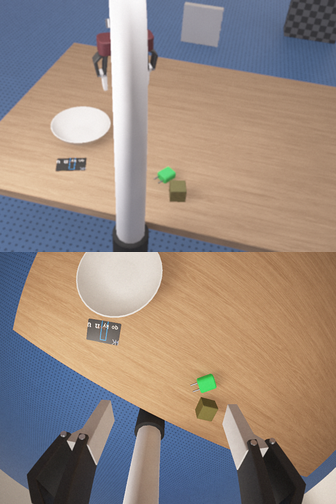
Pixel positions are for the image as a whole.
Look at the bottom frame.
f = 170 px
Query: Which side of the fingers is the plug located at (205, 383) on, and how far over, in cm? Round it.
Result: 8cm to the right.
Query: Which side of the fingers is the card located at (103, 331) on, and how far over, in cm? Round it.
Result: 16cm to the left.
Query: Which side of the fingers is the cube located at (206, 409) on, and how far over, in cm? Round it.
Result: 9cm to the right.
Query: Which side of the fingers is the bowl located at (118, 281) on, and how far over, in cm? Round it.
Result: 12cm to the left.
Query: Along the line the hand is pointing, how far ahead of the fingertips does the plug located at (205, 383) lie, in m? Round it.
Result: 0.24m.
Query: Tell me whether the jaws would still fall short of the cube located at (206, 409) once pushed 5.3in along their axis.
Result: Yep.
